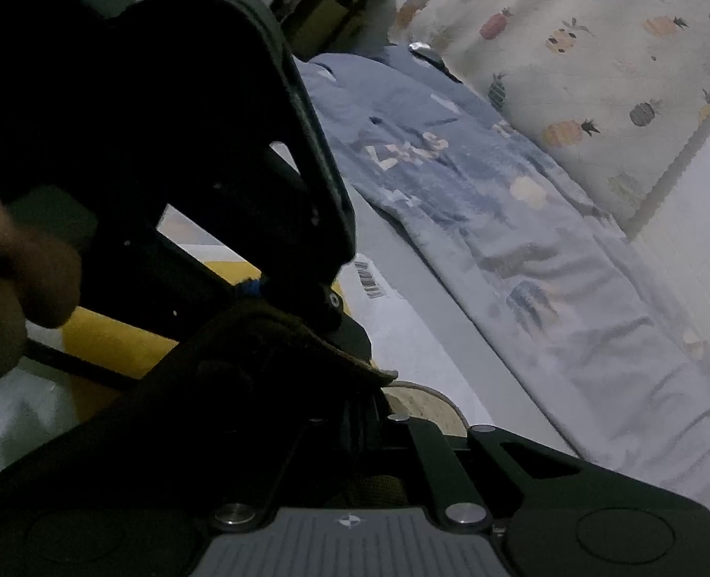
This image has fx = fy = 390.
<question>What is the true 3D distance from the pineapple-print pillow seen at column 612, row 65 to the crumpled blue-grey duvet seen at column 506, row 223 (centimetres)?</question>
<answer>84.0</answer>
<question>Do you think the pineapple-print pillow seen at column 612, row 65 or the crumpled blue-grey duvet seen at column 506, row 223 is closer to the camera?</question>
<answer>crumpled blue-grey duvet</answer>
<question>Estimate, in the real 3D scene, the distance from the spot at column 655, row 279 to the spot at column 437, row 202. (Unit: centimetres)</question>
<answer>66.8</answer>
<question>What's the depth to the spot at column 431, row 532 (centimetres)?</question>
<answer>5.0</answer>
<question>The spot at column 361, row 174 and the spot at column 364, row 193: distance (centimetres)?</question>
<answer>6.6</answer>
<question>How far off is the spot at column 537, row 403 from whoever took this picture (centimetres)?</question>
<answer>43.0</answer>
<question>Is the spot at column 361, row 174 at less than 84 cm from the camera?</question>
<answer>yep</answer>
